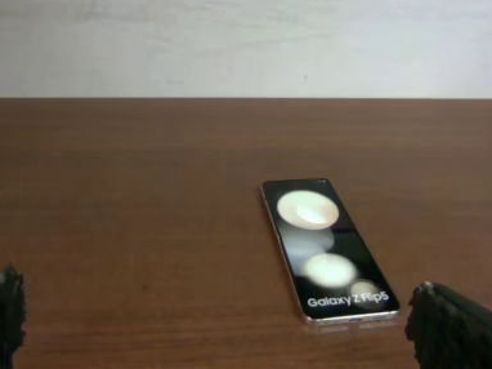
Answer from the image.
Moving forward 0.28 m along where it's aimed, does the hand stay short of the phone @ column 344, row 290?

no

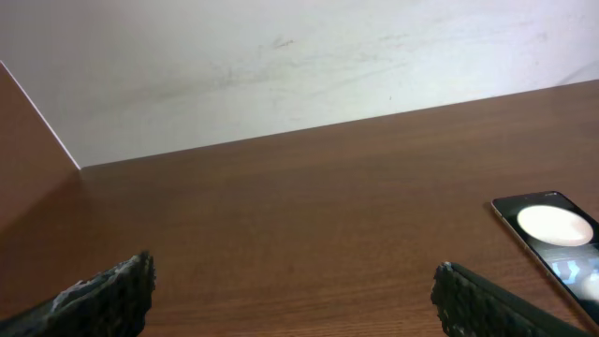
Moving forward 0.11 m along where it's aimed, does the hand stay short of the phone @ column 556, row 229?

yes

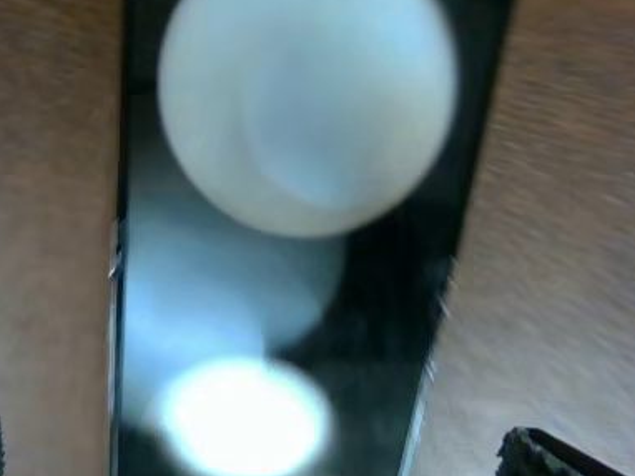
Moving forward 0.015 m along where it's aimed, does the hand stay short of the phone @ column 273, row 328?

yes

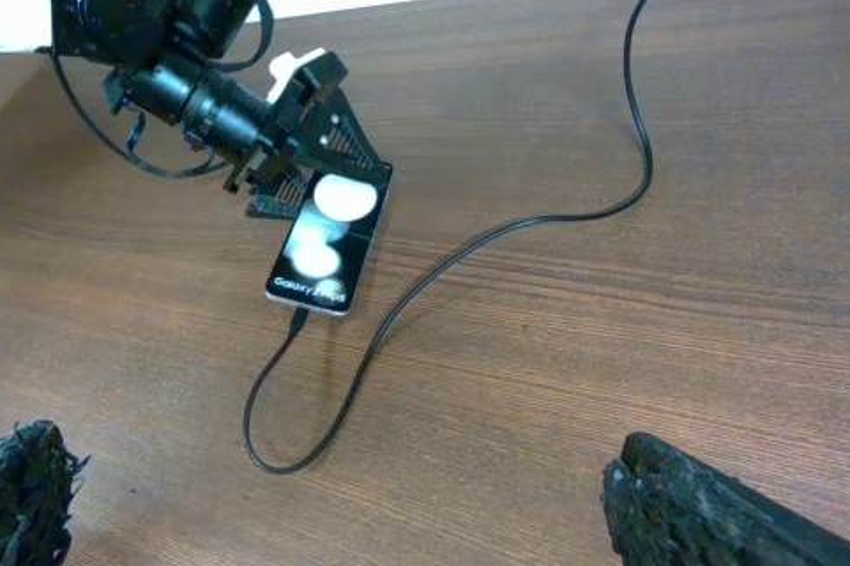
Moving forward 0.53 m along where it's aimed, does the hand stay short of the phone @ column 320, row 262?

no

